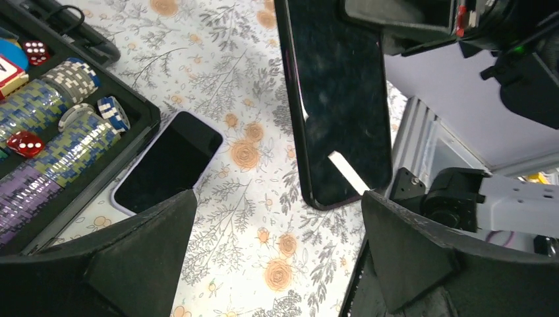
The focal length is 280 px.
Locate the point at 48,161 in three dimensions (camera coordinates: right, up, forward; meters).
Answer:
(-0.204, 0.000, 0.246)

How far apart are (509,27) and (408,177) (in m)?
0.341

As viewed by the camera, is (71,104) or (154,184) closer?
(71,104)

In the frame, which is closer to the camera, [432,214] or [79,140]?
[79,140]

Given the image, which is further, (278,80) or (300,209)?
(278,80)

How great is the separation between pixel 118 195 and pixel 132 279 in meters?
0.264

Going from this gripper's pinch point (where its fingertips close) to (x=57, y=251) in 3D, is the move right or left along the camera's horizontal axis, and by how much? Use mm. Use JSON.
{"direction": "left", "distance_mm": 55}

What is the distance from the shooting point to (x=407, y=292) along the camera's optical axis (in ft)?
0.312

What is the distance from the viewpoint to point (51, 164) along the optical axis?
0.809 feet

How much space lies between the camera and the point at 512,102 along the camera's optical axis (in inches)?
10.05

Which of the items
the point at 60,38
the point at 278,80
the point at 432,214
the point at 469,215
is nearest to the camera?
the point at 60,38

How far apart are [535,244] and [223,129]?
78.3 cm

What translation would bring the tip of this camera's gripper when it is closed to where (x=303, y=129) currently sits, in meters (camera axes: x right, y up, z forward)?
(0.016, 0.038, 0.022)

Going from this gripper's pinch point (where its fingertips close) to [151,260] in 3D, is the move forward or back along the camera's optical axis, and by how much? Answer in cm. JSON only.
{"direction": "back", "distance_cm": 4.9}

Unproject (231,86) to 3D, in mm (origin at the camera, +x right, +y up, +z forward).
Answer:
(-78, 117, 442)

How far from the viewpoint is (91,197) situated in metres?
0.296

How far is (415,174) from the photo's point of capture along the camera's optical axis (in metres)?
0.567

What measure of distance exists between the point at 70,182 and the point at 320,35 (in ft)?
0.839

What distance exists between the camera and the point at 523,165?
0.654 meters

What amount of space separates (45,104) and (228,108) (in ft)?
0.717

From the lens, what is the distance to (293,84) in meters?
0.166

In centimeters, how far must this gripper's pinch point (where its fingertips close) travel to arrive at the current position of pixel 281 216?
26.5

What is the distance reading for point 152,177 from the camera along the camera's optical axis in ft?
1.099

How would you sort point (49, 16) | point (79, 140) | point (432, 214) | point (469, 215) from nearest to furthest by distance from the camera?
1. point (79, 140)
2. point (49, 16)
3. point (469, 215)
4. point (432, 214)

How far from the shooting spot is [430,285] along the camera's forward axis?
3.13 inches

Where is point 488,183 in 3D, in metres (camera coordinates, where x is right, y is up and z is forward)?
(0.278, -0.030, 0.375)

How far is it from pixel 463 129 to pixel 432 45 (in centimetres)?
56.8
